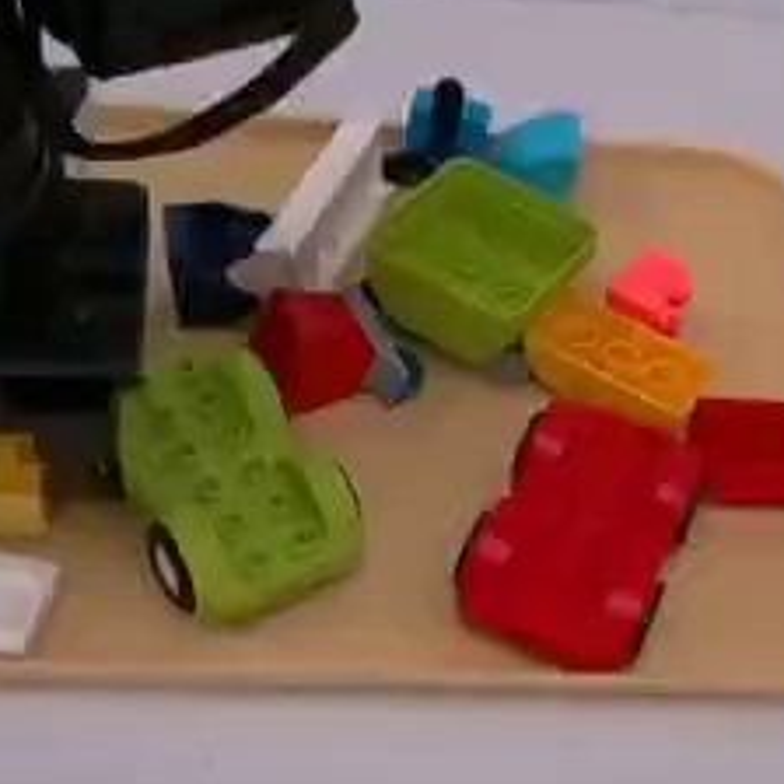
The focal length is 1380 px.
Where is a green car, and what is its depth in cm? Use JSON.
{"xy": [257, 512], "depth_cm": 42.0}
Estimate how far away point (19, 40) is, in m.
0.304
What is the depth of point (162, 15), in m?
0.293
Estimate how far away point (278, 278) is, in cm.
47.9
